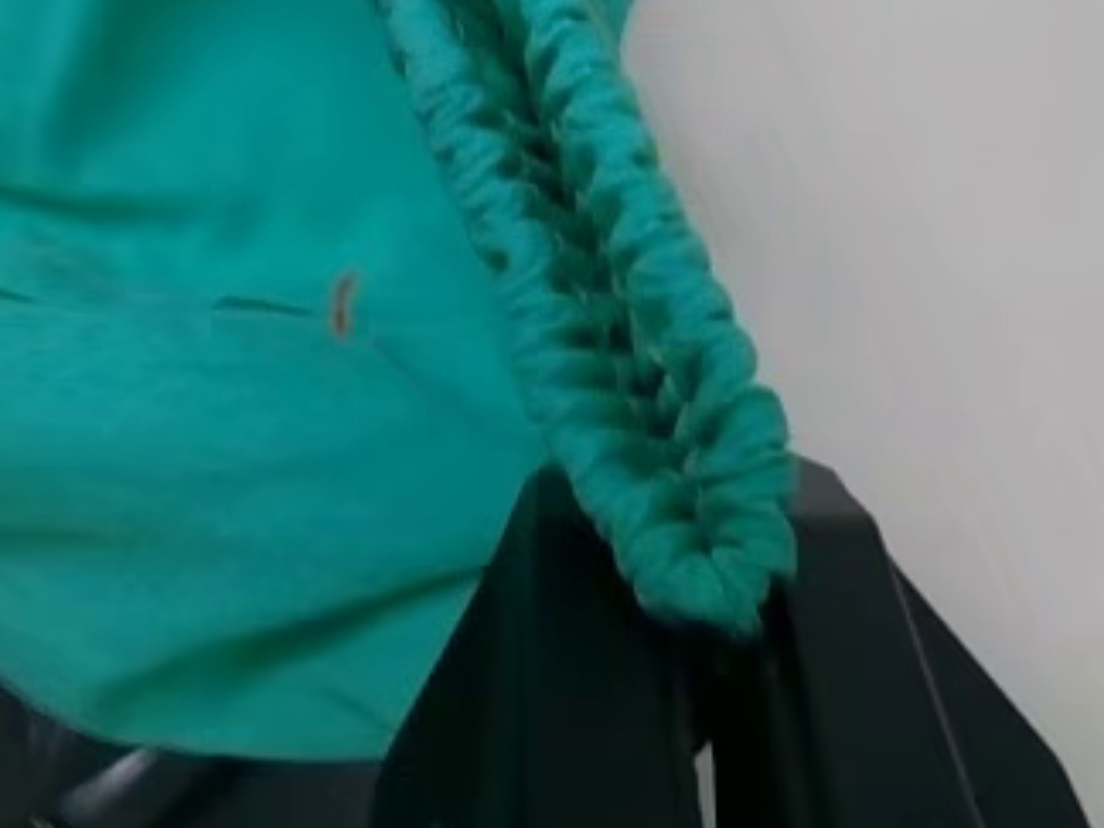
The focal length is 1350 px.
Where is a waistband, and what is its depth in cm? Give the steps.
Pixel: (574, 264)
Edges: (411, 98), (605, 14)
Size in pixels = sqrt((605 - 411)^2 + (98 - 14)^2) = 211 px
Real size ≈ 1.3 cm
Depth = focal length * real size / size in pixels = 1350 * 1.3 / 211 = 8.3 cm
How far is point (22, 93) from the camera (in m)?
0.115
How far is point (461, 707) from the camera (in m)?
0.067
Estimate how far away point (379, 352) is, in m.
0.110
